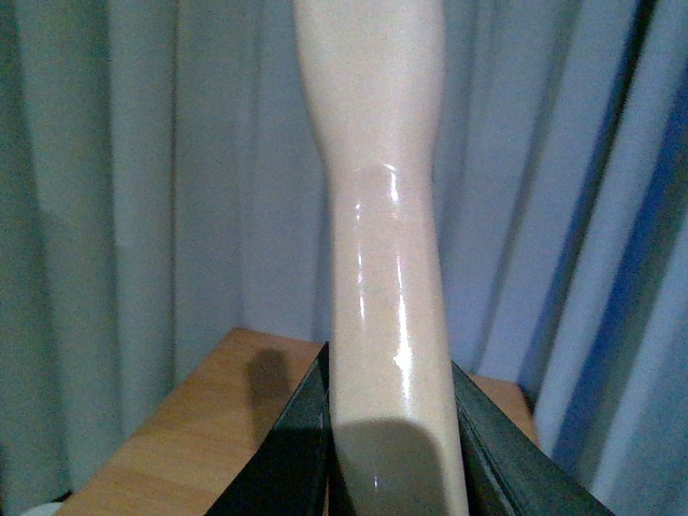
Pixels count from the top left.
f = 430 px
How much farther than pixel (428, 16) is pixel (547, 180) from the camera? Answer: 43.4 cm
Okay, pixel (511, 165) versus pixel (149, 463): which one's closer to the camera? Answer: pixel (149, 463)
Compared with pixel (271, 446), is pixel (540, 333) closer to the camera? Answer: no
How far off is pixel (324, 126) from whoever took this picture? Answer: 9.9 cm
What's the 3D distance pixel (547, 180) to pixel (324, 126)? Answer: 51.4 cm
